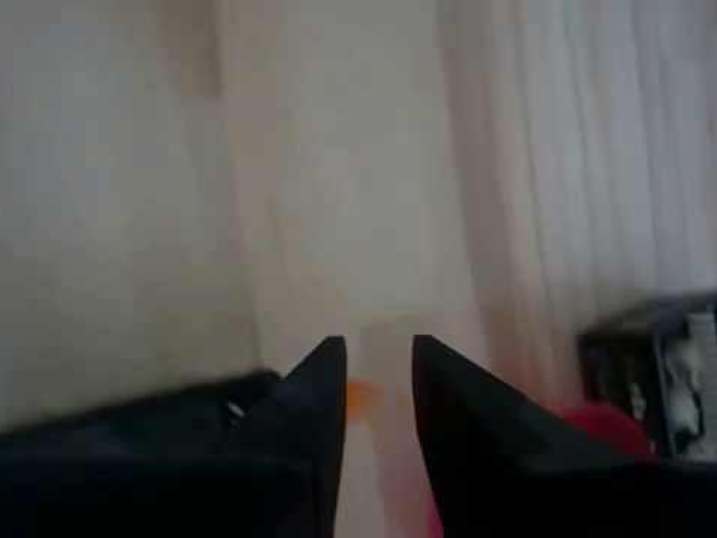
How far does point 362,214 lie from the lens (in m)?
0.224

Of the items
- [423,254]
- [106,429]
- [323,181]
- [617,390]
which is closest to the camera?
[106,429]

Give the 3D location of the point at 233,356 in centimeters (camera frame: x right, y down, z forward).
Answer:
(-5.1, 3.6, 19.7)

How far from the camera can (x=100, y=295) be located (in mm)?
175

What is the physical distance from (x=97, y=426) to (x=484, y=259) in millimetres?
190

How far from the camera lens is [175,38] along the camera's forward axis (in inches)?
7.37

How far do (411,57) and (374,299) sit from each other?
0.117 meters

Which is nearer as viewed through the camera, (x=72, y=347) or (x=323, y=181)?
(x=72, y=347)

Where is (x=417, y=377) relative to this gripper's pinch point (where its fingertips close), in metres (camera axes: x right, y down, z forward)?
(0.009, 0.003, -0.007)

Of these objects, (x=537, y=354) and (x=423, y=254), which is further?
(x=537, y=354)

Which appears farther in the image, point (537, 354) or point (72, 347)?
point (537, 354)

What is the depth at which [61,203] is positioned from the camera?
6.65 inches

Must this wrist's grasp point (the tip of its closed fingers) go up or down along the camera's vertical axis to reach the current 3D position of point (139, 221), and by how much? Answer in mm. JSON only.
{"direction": "up", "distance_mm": 37}

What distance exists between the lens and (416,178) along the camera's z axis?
0.237 metres

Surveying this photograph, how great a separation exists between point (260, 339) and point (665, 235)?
0.267 metres

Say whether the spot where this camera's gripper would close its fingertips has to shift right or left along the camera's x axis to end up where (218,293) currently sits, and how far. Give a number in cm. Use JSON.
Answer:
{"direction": "left", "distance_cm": 6.0}

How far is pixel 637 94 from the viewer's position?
308 mm

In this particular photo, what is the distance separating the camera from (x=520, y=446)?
0.062 meters

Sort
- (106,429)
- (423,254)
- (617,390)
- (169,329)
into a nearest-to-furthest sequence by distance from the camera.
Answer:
(106,429) → (169,329) → (423,254) → (617,390)

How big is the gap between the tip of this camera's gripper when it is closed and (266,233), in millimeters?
108

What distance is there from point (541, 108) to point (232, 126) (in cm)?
17.2

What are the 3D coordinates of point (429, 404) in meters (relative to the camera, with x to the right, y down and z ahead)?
(0.013, 0.026, 0.094)

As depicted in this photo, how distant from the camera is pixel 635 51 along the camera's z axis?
30.8 centimetres

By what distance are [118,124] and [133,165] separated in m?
0.016

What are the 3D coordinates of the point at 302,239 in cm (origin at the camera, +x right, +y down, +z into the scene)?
(-2.5, -1.3, 21.1)

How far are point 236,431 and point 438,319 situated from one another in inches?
7.32

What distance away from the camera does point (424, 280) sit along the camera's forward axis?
0.238 metres
